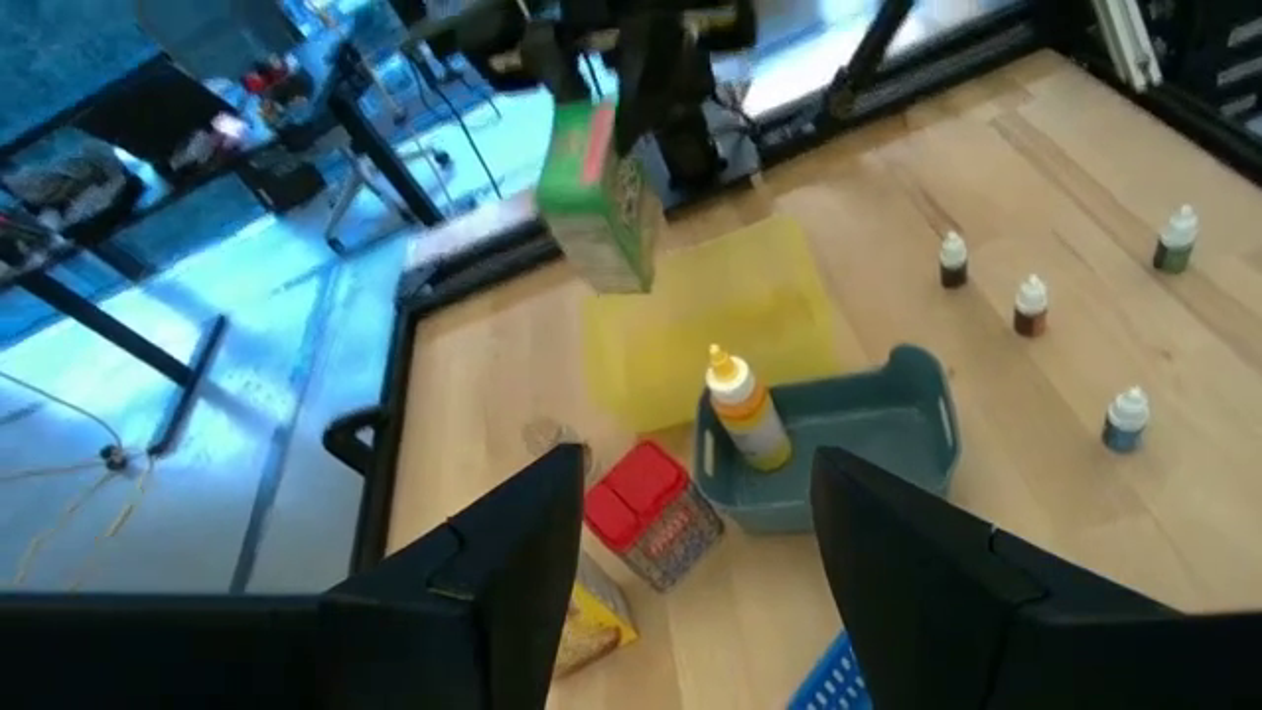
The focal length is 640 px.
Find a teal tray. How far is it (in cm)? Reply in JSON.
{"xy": [878, 413], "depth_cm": 43.9}
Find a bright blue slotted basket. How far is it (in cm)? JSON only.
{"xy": [835, 673], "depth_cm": 31.6}
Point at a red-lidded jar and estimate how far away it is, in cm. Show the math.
Pixel: (651, 515)
Edges: (616, 552), (689, 480)
Apparent size = √((689 − 616)² + (552 − 480)²) = 103 px
True size ≈ 6.0 cm
Depth = focal length × true size ÷ apparent size = 640 × 6.0 ÷ 103 = 37.3 cm
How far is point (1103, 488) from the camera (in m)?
0.361
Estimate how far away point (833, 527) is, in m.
0.096
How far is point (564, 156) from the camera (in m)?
0.361
